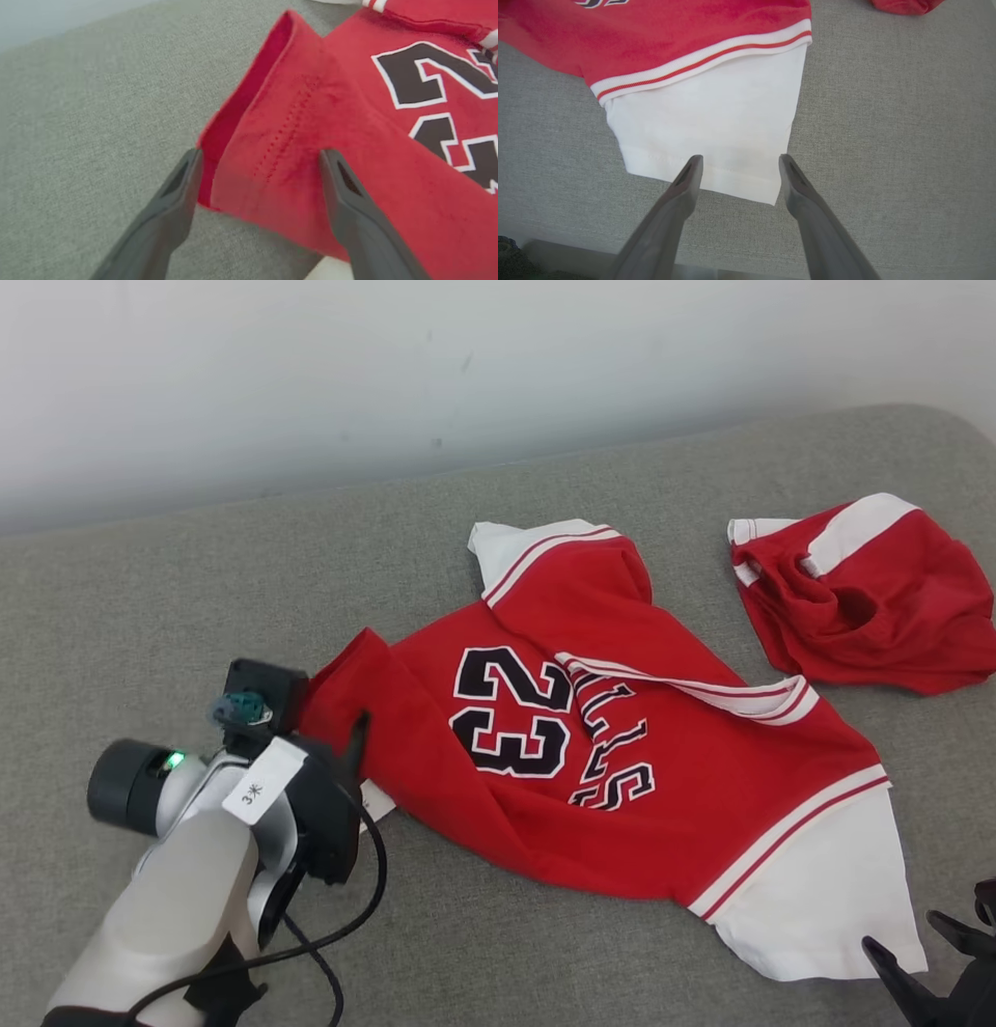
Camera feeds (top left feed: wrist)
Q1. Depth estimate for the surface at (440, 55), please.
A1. Close to 0.149 m.

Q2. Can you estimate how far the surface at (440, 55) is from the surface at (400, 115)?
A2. 0.043 m

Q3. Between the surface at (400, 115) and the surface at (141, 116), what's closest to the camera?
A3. It's the surface at (400, 115).

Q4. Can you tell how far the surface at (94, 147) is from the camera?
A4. 0.172 m from the camera.

